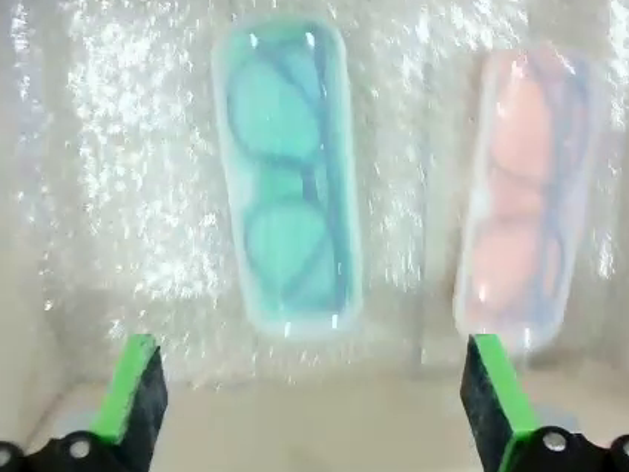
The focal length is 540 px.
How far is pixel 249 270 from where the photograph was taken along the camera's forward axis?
0.274m

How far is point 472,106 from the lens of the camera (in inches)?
10.00

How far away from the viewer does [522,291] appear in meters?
0.260

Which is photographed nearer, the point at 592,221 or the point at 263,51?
the point at 263,51

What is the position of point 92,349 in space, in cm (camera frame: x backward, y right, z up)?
(-30.3, -13.5, -6.9)

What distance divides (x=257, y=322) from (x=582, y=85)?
21.0cm

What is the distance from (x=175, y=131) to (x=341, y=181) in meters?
0.088

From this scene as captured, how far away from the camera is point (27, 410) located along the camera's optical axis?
26.1cm

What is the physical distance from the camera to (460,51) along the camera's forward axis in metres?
0.245

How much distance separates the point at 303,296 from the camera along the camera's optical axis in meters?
0.273

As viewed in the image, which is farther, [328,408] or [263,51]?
[328,408]

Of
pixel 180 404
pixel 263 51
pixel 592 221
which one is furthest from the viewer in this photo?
pixel 180 404

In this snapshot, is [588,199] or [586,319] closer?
[588,199]

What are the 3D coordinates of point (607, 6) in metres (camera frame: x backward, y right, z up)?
(-0.227, 0.148, 0.116)

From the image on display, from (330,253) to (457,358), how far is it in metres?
0.104

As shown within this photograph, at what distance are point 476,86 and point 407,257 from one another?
9.6cm

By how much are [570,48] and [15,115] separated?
291 mm

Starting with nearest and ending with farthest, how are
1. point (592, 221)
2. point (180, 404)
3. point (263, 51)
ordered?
point (263, 51), point (592, 221), point (180, 404)

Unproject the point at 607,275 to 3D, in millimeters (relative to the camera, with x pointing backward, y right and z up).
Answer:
(-275, 167, -24)

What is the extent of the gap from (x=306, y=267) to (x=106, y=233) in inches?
4.43

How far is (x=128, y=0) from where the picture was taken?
0.780ft

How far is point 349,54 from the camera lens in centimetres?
24.8

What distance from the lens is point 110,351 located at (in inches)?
11.93
